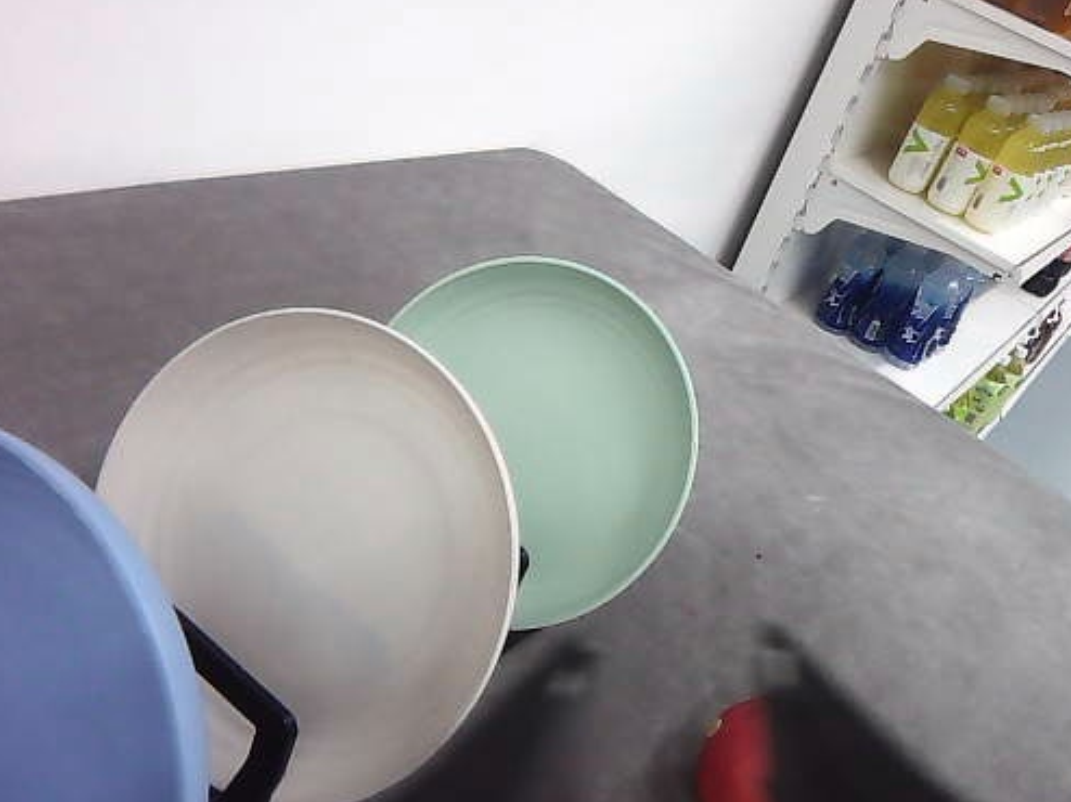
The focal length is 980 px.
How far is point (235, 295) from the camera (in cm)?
70.6
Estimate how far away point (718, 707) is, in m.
0.566
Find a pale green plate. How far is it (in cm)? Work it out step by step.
Position in the image: (575, 376)
Opposite edges: (505, 261), (632, 579)
Size in the image = sqrt((632 - 505)^2 + (579 - 261)^2) = 342 px
Real size ≈ 19.2 cm
Depth = focal length * real size / size in the image = 980 * 19.2 / 342 = 55.0 cm
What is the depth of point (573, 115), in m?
1.209
